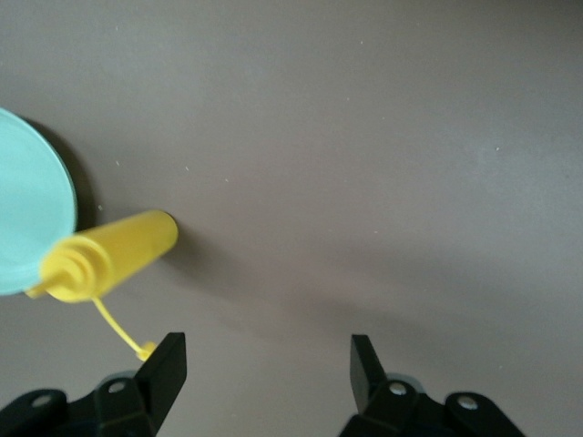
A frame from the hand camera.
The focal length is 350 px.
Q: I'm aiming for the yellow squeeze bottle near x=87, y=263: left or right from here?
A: left
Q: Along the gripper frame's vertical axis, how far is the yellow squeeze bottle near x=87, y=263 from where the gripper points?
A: 2.2 cm up
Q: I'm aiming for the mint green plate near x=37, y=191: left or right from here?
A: left
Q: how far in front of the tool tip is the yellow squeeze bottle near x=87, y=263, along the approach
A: approximately 7.4 cm
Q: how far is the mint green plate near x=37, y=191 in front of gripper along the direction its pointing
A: approximately 21.8 cm
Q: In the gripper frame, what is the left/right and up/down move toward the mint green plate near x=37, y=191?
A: 25.8 cm left; 6.5 cm up
